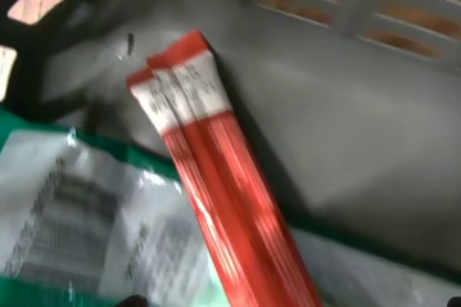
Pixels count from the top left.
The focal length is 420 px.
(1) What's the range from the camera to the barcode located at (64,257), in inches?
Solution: Around 5.7 in.
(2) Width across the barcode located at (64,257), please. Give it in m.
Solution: Around 0.025 m.
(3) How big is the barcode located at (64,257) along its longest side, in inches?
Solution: Around 1.5 in.
